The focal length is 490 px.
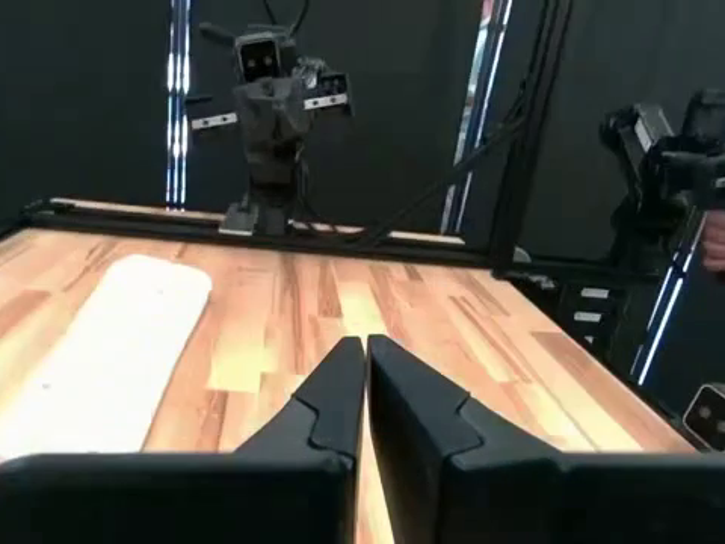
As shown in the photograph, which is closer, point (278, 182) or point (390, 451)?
point (390, 451)

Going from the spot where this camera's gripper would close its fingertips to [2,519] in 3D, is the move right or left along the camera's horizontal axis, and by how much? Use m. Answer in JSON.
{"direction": "left", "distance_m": 0.028}

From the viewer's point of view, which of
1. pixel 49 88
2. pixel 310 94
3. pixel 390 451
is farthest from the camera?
pixel 49 88

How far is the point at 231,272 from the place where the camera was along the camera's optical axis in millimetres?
654

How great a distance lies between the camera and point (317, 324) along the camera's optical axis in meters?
0.55

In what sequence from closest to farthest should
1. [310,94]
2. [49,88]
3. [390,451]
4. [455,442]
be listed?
[455,442], [390,451], [310,94], [49,88]

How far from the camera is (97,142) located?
1.42 meters

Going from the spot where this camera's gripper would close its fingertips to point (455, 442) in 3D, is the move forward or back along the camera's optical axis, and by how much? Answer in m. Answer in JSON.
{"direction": "back", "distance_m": 0.048}

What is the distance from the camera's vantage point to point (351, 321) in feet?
1.87

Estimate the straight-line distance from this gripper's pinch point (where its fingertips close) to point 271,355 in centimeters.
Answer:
37.4

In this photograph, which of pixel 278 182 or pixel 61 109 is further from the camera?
pixel 61 109

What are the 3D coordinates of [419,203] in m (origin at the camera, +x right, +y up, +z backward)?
(0.090, 0.112, -0.808)

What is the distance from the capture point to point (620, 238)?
0.88 meters

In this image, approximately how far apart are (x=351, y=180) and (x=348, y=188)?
2.5cm

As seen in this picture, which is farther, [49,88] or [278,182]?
[49,88]

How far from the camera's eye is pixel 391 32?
4.464 feet

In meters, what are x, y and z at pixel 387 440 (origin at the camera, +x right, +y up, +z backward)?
(0.004, -0.030, -0.087)

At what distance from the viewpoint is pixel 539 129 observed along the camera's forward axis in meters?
0.74

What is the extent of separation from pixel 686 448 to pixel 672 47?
140.5cm

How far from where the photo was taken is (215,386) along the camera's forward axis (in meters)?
0.41

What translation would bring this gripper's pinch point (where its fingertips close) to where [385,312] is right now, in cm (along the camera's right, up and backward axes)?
(2.6, -2.9, -49.7)

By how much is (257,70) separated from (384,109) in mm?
956

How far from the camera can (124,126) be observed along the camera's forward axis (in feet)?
4.61

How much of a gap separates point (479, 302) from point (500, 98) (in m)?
0.96

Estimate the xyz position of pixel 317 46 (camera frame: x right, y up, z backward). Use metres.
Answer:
(-0.126, 0.630, -1.362)

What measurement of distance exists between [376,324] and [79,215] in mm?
546

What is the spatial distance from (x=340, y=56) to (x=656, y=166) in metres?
0.92
